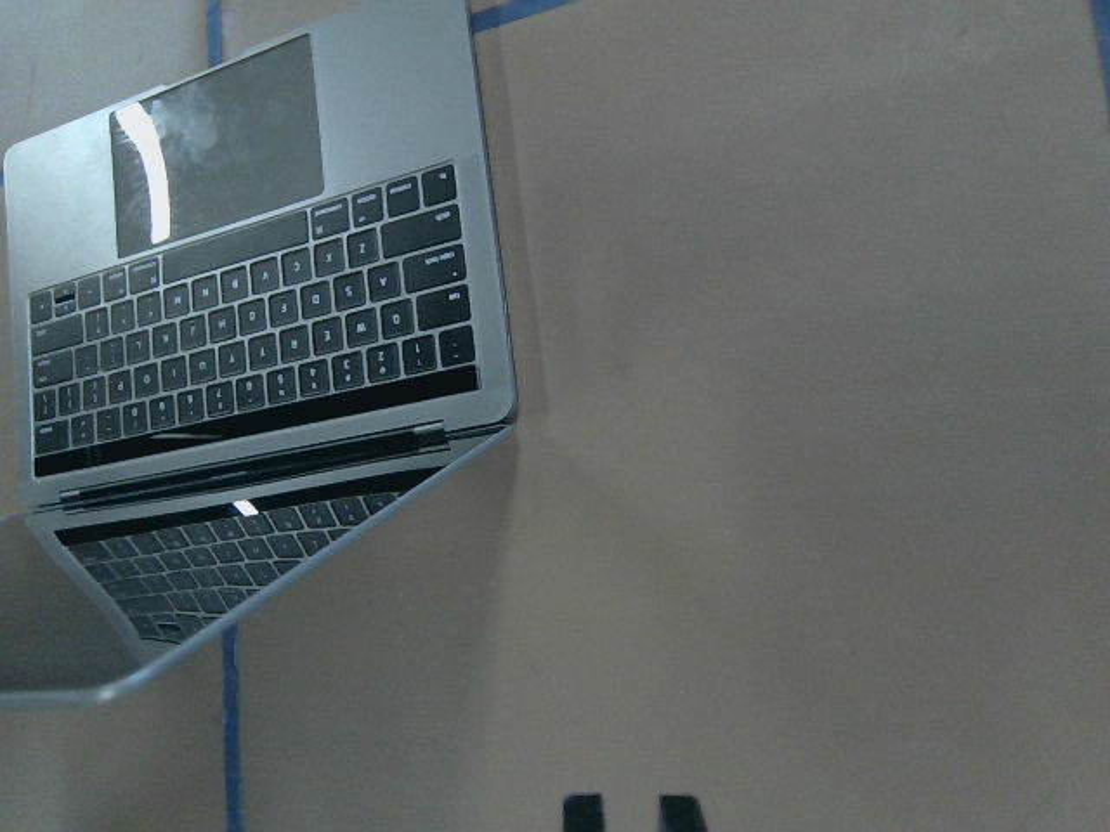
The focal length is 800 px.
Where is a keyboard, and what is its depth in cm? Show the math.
Position in the image: (318, 312)
Opposite edges: (226, 232), (266, 431)
Size in the image = √((266 - 226)² + (431 - 232)²) = 203 px
Real size ≈ 10.5 cm
Distance = focal length · real size / size in the image = 800 · 10.5 / 203 = 41.4 cm
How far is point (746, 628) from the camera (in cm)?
30.3
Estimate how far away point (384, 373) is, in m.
0.361
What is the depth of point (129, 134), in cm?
43.6
